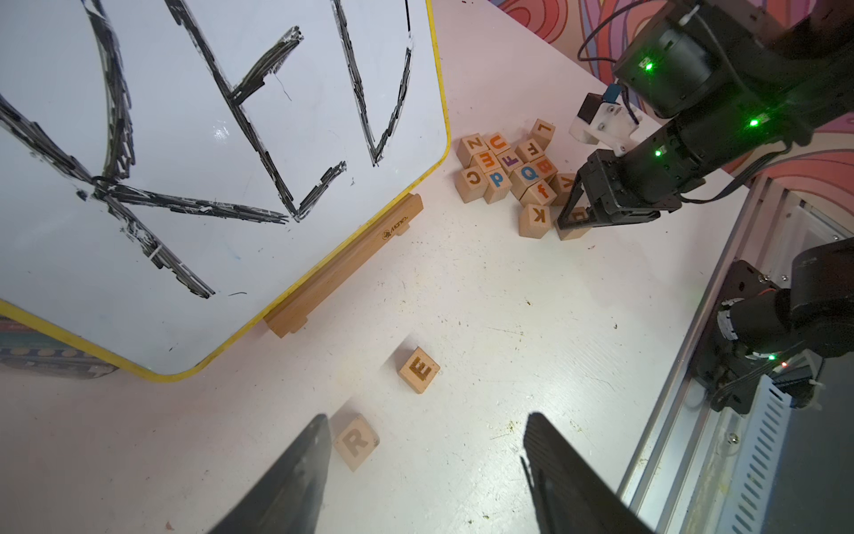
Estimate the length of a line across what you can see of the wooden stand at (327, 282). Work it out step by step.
Actual size: about 18.8 cm
Edge pixels: (272, 331), (421, 202)
Size in the image = sqrt((421 - 272)^2 + (331 - 202)^2) = 197 px
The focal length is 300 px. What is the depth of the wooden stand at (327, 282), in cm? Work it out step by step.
Distance from the camera = focal length * actual size / size in the image = 300 * 18.8 / 197 = 28.6 cm
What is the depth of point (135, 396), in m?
0.271
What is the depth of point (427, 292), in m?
0.348
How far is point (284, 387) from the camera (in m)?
0.291
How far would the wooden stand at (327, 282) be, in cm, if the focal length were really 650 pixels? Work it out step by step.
Distance from the camera = focal length * actual size / size in the image = 650 * 18.8 / 197 = 62.0 cm
